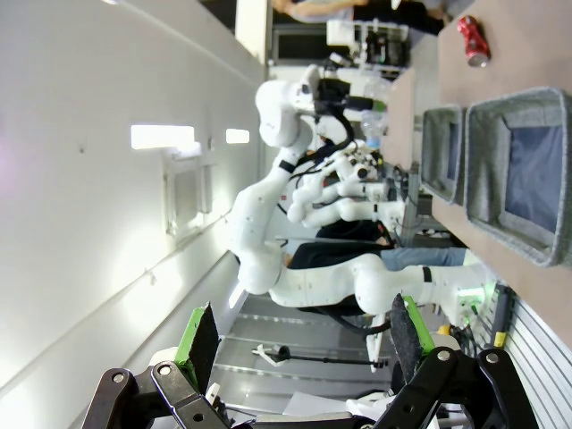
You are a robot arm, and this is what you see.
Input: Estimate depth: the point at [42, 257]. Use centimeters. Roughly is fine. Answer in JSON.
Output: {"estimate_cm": 146}
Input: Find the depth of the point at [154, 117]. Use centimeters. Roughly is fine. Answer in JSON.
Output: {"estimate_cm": 247}
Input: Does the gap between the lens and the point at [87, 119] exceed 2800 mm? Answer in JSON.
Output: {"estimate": false}
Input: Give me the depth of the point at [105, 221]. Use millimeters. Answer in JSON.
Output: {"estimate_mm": 2005}
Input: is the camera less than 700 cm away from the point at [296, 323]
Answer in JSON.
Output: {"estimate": true}
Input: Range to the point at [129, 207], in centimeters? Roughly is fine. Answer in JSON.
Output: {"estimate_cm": 225}
